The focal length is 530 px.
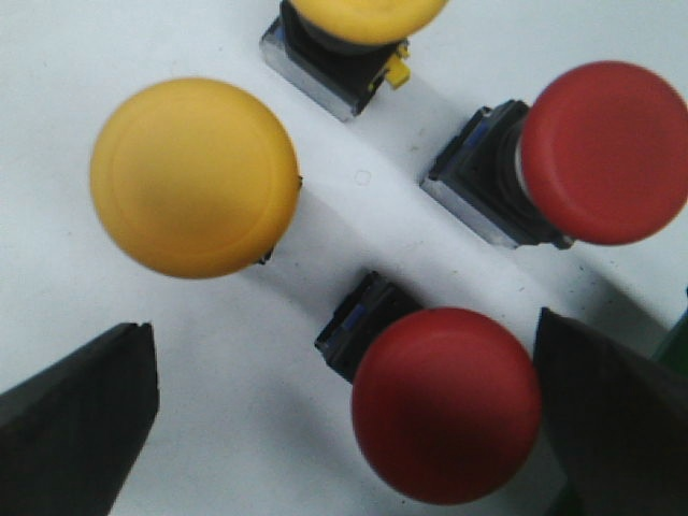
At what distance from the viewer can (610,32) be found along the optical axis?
188mm

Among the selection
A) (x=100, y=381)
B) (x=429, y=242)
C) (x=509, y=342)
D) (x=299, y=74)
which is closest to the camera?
(x=100, y=381)

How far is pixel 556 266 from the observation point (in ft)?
0.61

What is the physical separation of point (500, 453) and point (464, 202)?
7.5 centimetres

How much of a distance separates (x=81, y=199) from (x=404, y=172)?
0.341 feet

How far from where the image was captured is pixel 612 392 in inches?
3.19

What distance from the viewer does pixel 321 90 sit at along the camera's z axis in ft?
0.51

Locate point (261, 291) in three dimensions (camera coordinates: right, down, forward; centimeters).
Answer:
(-2.7, 1.9, 17.2)

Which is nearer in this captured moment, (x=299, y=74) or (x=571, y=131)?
(x=571, y=131)

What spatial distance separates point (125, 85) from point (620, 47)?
17.0 cm

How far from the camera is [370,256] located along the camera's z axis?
176mm

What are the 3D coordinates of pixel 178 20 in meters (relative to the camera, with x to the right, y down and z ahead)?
(-0.053, -0.068, 0.170)

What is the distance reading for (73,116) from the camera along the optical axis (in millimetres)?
166

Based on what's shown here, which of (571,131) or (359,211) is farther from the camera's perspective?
(359,211)

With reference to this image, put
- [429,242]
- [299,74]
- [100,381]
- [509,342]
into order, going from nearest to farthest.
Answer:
1. [100,381]
2. [509,342]
3. [299,74]
4. [429,242]

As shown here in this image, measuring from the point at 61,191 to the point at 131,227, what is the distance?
8.6cm

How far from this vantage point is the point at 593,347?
0.09 m

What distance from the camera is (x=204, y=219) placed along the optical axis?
9.7 cm

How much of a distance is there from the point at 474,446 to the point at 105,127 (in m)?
0.09

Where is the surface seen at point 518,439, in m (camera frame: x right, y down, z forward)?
(0.034, 0.040, 0.104)

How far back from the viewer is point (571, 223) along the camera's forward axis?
0.11m

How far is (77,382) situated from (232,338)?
9.8cm

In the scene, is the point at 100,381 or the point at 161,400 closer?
the point at 100,381
